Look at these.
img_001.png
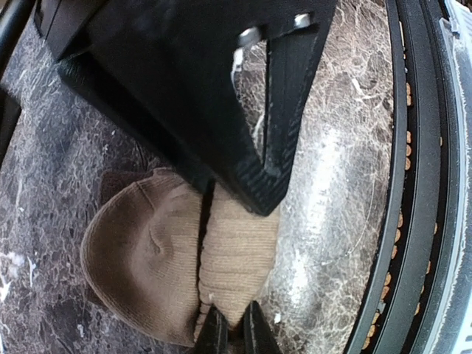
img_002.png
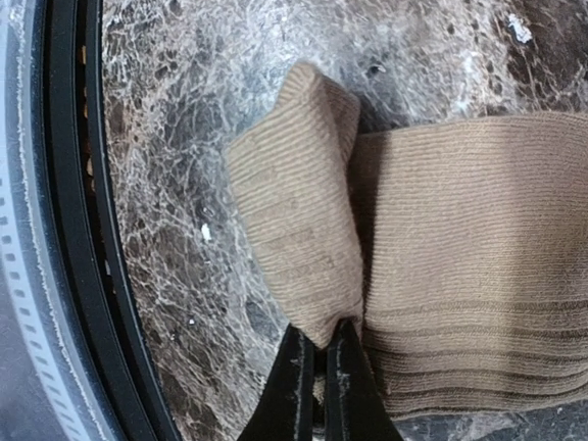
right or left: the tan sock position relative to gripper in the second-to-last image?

Left

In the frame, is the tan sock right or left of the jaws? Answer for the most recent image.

Right

